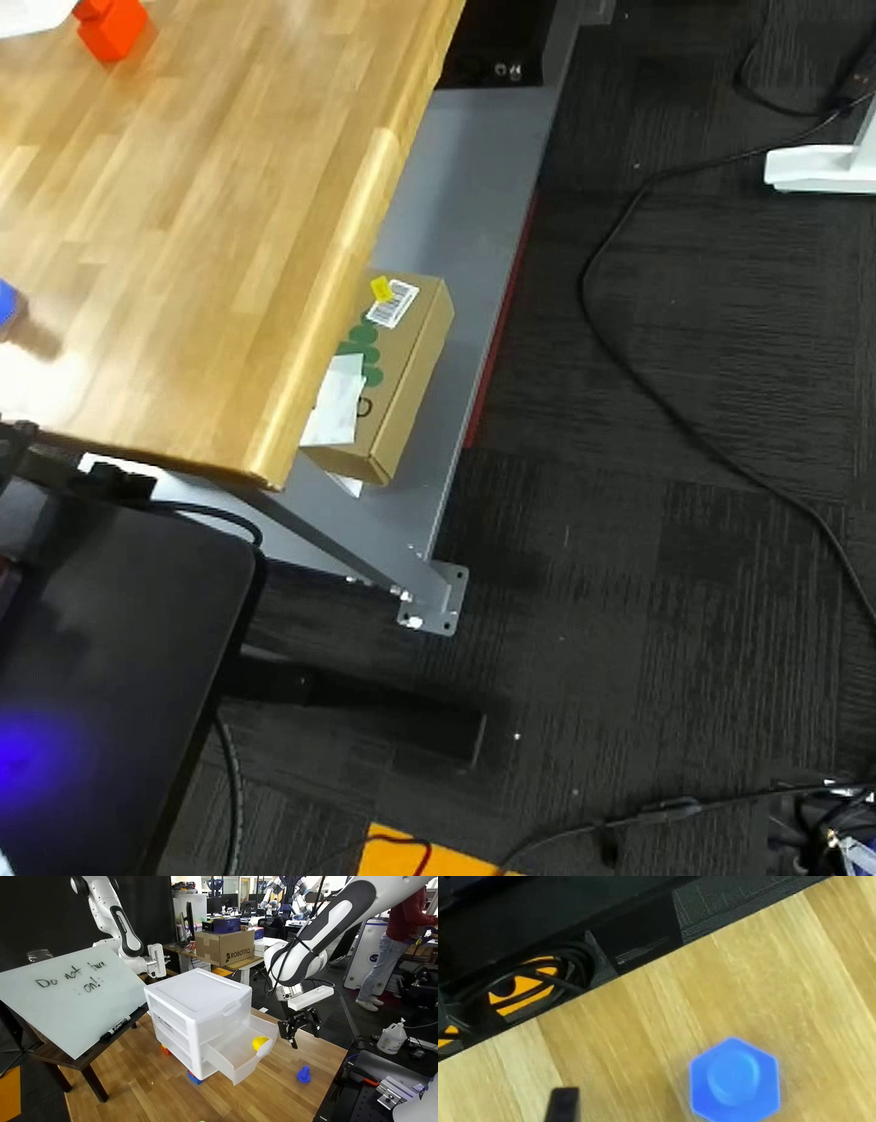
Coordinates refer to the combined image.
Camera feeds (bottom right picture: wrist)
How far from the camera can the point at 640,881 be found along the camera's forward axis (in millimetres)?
343

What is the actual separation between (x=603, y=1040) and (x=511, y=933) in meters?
0.082

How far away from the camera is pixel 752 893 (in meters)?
1.160

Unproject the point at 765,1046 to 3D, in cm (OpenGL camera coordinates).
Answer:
(5.7, -2.6, -32.1)

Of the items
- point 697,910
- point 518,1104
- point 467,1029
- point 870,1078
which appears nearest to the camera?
point 870,1078

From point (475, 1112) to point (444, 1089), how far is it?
24 millimetres

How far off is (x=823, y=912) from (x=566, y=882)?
14.5 centimetres

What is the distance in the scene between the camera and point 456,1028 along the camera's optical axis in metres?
0.357

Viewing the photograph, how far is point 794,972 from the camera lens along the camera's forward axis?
0.328 m

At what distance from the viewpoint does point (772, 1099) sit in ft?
0.982

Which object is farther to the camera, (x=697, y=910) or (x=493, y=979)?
(x=697, y=910)

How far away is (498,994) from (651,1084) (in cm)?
12.3

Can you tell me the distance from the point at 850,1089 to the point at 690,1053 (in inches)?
3.32

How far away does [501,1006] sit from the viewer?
15.43 inches

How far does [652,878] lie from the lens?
0.342 meters

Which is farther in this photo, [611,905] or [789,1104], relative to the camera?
[611,905]

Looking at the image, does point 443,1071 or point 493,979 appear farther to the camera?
point 493,979

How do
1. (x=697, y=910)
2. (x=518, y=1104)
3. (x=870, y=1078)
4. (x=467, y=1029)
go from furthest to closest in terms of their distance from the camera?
(x=697, y=910)
(x=467, y=1029)
(x=518, y=1104)
(x=870, y=1078)

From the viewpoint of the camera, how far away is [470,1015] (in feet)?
1.205

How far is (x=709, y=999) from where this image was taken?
0.331 m

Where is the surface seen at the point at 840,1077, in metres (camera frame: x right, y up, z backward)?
(0.095, -0.041, -0.313)

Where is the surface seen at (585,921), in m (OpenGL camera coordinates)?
(-0.041, 0.044, -0.344)
